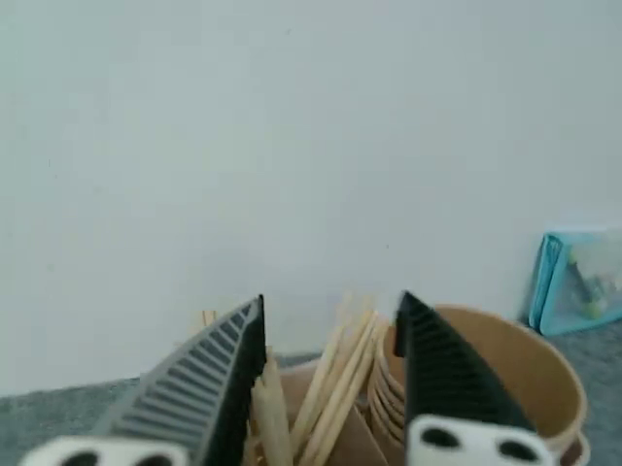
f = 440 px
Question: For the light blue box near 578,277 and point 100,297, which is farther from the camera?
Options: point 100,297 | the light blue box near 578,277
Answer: the light blue box near 578,277

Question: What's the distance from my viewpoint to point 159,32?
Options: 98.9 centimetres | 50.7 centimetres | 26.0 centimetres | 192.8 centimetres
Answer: 26.0 centimetres

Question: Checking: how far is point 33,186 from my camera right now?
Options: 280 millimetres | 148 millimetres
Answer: 280 millimetres

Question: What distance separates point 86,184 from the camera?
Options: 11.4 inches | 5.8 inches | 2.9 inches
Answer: 11.4 inches

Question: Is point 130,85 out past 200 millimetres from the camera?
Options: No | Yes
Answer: Yes

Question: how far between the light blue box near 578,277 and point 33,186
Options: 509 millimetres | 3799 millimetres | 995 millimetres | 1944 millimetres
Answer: 509 millimetres

